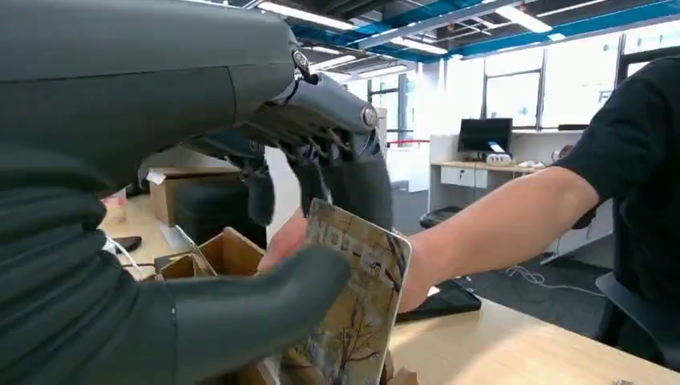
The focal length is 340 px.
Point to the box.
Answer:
(229, 250)

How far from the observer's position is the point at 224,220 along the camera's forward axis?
1.906 ft

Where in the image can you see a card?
(362, 298)

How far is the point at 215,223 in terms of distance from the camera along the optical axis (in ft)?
1.885
